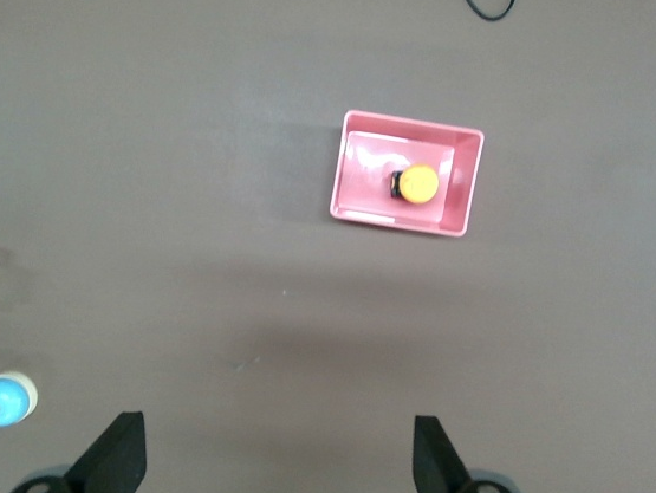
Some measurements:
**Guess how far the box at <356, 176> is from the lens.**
544 mm

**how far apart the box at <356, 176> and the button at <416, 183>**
104 mm

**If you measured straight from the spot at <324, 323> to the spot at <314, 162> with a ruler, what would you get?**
195 mm

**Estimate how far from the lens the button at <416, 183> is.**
457 mm

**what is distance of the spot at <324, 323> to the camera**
563 mm

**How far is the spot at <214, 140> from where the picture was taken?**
537 mm

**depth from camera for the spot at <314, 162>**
543 mm

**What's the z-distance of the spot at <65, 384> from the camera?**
564 mm

